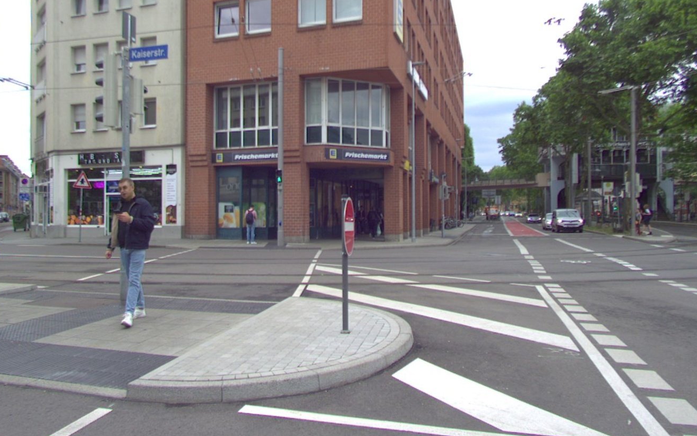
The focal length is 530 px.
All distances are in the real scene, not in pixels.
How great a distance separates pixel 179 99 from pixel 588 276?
775 inches

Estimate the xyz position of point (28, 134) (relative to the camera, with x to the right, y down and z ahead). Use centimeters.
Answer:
(-1954, -492, 3085)

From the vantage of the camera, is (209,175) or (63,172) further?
(63,172)

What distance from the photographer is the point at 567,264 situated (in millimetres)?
14548

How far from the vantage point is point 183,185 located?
2515 cm

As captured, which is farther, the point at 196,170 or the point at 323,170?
the point at 323,170

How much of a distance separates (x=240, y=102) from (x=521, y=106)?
4229 cm

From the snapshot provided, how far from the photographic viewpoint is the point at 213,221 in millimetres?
24989

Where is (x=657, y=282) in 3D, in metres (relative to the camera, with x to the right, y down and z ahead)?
(6.10, 1.24, 11.02)

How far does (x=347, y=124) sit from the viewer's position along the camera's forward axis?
24.6 m

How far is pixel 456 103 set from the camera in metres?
62.6

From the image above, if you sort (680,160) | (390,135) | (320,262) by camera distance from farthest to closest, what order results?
(680,160) → (390,135) → (320,262)

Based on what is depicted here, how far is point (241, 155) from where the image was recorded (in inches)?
964

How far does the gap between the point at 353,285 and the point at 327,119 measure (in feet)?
48.4

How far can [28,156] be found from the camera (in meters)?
30.9

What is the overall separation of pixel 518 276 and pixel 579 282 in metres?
1.25

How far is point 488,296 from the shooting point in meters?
8.85

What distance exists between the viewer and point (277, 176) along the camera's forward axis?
2633 centimetres

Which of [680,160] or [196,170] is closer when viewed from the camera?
[196,170]

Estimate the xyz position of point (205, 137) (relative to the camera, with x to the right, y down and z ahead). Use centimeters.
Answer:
(-676, -371, 2452)

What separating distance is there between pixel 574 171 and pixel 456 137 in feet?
59.3

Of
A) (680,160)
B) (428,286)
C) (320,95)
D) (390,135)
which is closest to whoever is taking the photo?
(428,286)

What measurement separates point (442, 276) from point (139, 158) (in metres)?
18.8
